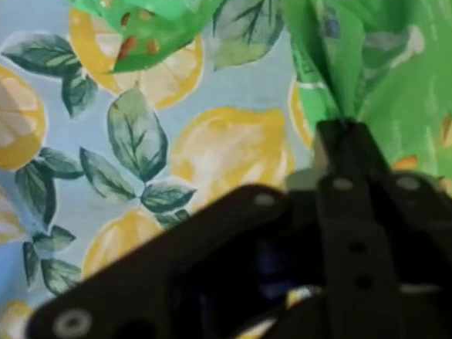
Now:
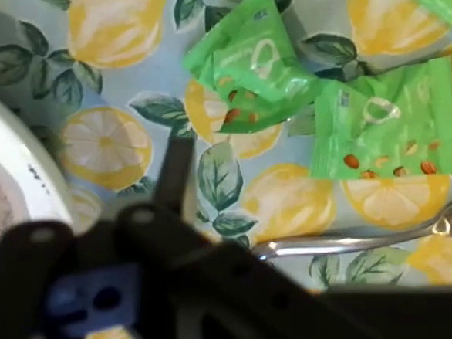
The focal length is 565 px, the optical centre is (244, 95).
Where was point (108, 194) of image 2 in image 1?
[5, 176]
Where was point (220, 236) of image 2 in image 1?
[153, 214]
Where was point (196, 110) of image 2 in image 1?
[88, 50]
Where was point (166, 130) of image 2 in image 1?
[55, 82]
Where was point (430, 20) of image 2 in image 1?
out of view
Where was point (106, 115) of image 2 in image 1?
out of view
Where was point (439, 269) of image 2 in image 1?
hidden
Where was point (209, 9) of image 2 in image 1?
out of view
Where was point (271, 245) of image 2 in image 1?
hidden
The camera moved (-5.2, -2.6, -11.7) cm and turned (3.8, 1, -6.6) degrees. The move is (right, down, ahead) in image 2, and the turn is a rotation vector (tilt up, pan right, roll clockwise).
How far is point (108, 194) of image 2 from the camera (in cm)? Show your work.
Same point in image 1: (5, 176)
Lens distortion: small
With the camera's turn undone = (5, 176) rotated by (-3.8, -1, 6.6) degrees = (-19, 186)
Disparity in x = -19 − 108 = -127 px
Pixels from centre = -19 − 244 = -263 px
Depth = (focal length × move right − pixels from centre × move ahead) / disparity = (565 × (-5.2) − (-263) × (-11.7)) / (-127) = (-2938 − 3077.1) / (-127) = -6015.1 / (-127) = 47.4 cm
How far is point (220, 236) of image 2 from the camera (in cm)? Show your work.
Same point in image 1: (153, 214)
Lens distortion: small
With the camera's turn undone = (153, 214) rotated by (-3.8, -1, 6.6) degrees = (126, 242)
Disparity in x = 126 − 220 = -94 px
Pixels from centre = 126 − 244 = -118 px
Depth = (focal length × move right − pixels from centre × move ahead) / disparity = (565 × (-5.2) − (-118) × (-11.7)) / (-94) = (-2938 − 1380.6) / (-94) = -4318.6 / (-94) = 45.9 cm
